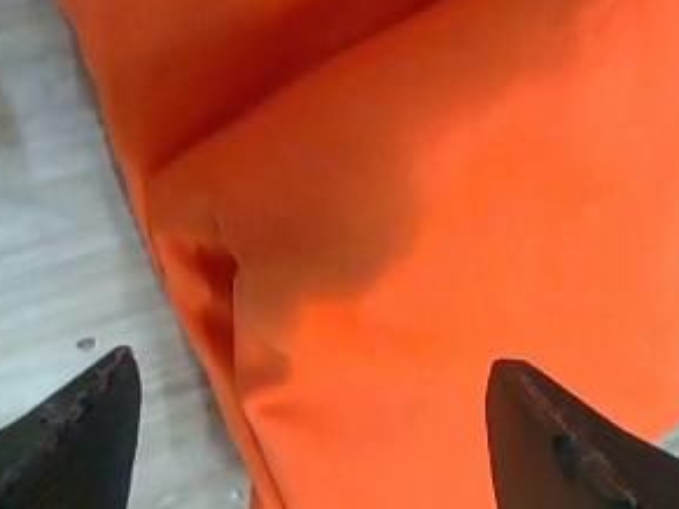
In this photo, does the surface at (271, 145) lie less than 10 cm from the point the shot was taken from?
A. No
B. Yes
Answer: A
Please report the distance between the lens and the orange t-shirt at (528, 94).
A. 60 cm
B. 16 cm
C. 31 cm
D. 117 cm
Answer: B
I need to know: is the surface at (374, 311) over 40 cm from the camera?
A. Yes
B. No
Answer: B
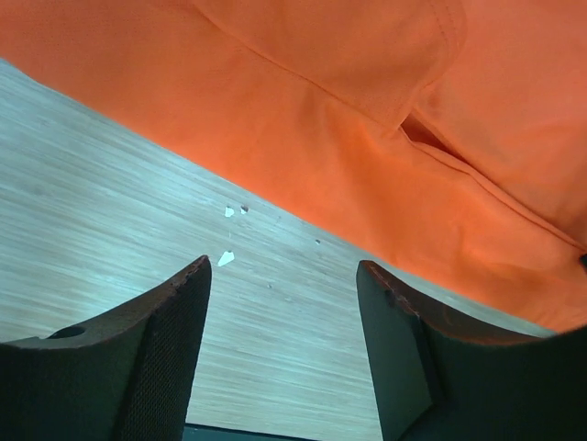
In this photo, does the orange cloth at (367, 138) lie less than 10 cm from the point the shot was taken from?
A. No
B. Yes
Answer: A
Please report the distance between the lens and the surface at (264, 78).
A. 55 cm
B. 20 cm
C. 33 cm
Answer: B
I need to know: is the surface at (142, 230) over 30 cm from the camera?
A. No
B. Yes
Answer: A
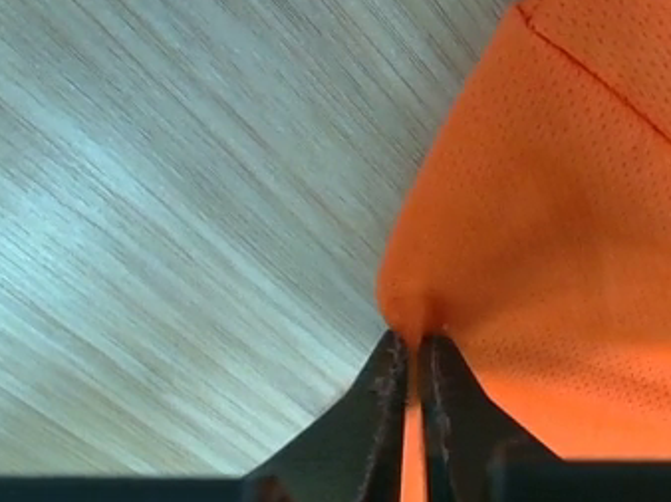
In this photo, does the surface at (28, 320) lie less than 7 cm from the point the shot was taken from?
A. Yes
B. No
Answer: B
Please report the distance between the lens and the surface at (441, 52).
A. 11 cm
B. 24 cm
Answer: A
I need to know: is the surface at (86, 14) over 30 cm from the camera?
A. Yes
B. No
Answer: B
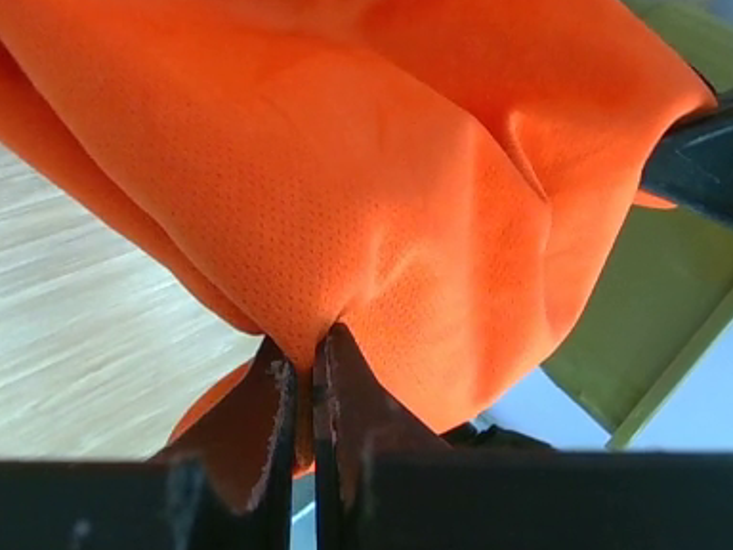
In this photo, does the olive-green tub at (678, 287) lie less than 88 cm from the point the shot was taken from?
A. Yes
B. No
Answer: A
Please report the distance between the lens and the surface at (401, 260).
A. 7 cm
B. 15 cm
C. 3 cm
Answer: B
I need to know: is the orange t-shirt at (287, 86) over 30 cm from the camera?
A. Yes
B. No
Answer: B
